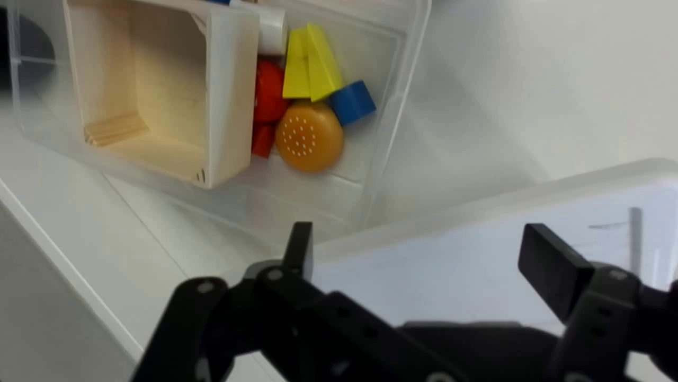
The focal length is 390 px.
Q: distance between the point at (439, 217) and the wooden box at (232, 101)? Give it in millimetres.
~187 mm

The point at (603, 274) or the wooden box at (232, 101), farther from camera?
the wooden box at (232, 101)

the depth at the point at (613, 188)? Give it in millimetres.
~211 mm

